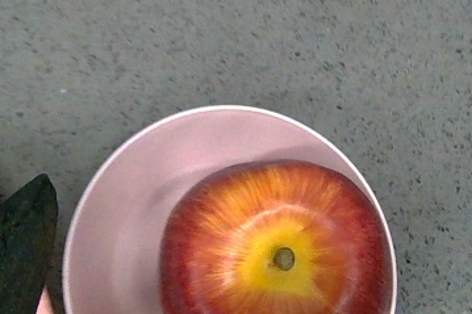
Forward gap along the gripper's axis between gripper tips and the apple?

5.1 centimeters

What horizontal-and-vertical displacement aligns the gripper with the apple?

Right: 0.9 centimeters, down: 6.8 centimeters

